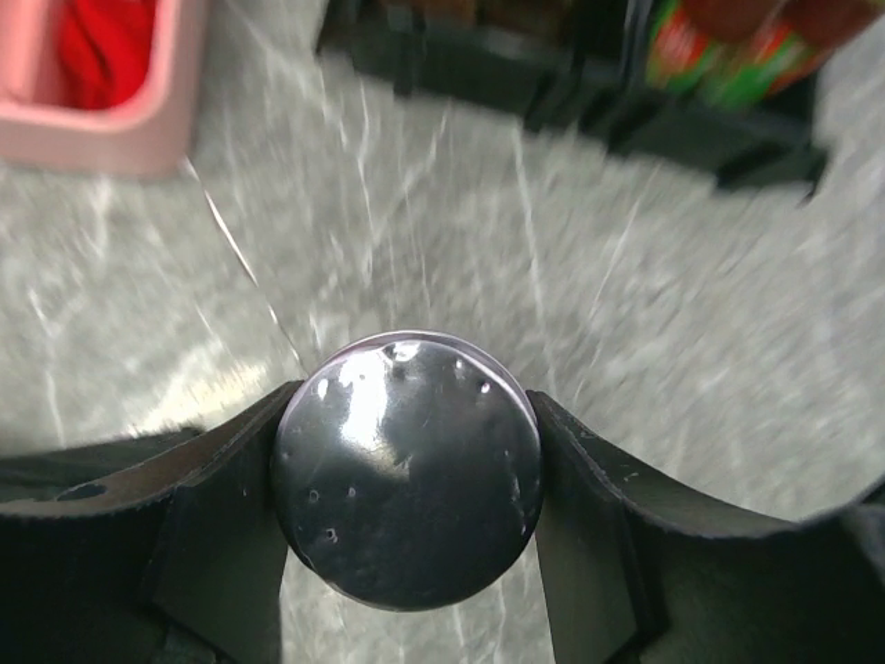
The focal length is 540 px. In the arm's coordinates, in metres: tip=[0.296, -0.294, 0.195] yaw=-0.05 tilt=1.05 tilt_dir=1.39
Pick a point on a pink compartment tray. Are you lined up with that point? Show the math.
Pink compartment tray: pixel (140, 139)
Where the gripper would land if lowered vertically: (419, 399)
Gap right in the picture ≈ -0.120 m
Gap up in the picture ≈ 0.128 m
Picture right, in the arm's axes = (cos(yaw), sin(yaw)) = (cos(-0.05), sin(-0.05)) = (0.999, -0.050)
Picture up, in the arm's axes = (-sin(yaw), cos(yaw)) = (0.050, 0.999)
Move = gap right · picture right + gap up · picture up = -0.120 · (0.999, -0.050) + 0.128 · (0.050, 0.999) = (-0.113, 0.134) m
Goal = tip + move = (0.296, -0.294) + (-0.113, 0.134) = (0.183, -0.160) m
Length of the move = √((-0.113)² + 0.134²) = 0.175 m
Lined up (within 0.02 m)? 0.175 ≥ 0.02, so no
